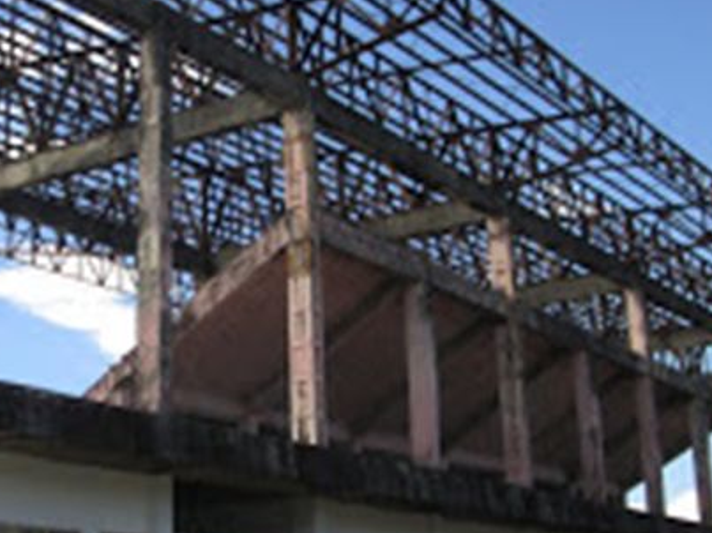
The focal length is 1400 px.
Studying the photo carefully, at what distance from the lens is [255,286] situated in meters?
24.9

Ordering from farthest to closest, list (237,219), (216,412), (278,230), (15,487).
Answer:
1. (237,219)
2. (216,412)
3. (278,230)
4. (15,487)

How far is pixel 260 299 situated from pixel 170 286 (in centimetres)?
610

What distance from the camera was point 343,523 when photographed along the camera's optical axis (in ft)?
71.0

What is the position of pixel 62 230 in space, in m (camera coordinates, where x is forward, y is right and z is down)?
(31.48, -6.67, -0.84)

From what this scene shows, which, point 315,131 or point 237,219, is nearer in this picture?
point 315,131

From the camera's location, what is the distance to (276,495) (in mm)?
20842

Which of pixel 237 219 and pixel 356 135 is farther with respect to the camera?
pixel 237 219

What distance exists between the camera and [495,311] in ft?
93.7

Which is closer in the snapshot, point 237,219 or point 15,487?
point 15,487

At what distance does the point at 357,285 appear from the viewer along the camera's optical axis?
2602cm

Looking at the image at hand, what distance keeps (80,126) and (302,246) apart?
6.44m

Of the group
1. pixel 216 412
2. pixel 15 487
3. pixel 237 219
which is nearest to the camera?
pixel 15 487

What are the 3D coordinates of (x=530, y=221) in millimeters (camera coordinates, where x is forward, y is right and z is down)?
(31752, 3835, -979)

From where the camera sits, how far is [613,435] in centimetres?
3915

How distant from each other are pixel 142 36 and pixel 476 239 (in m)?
18.4

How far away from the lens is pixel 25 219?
30909 millimetres

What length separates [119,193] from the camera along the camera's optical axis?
31.8 m

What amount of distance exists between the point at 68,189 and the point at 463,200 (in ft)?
28.8

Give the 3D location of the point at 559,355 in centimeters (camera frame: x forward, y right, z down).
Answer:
(3292, 464, 207)

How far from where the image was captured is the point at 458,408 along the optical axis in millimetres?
33631

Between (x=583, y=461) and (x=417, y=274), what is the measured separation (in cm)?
844

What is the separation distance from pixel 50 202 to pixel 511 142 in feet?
33.3
